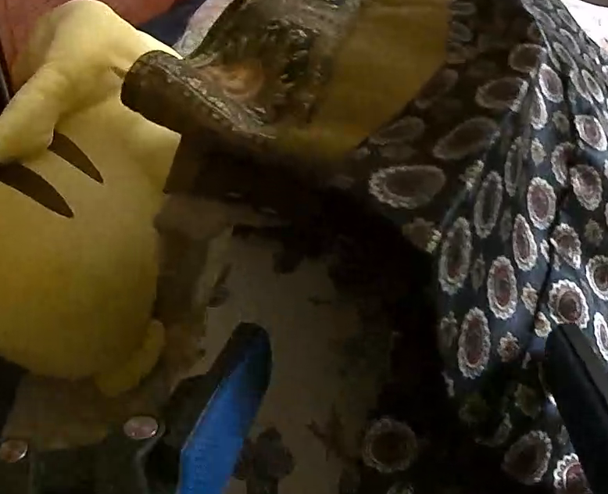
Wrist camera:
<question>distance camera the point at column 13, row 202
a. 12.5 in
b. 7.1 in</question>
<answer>a</answer>
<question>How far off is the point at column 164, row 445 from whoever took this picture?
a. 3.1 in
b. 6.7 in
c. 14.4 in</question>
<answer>a</answer>
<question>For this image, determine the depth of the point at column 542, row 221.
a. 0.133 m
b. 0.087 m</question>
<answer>a</answer>
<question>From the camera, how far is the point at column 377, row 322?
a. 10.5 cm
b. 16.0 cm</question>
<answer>b</answer>
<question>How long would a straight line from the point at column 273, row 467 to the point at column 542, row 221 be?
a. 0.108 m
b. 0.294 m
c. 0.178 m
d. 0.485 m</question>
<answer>a</answer>
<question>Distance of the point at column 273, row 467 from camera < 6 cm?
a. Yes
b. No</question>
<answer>b</answer>
